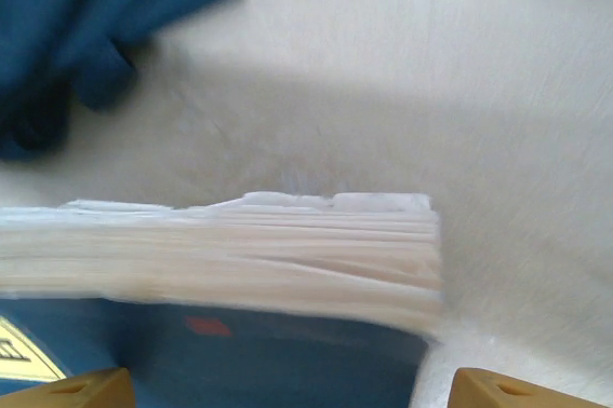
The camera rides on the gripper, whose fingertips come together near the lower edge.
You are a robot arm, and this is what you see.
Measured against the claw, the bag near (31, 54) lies left.
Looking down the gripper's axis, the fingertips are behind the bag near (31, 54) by 84 millimeters.
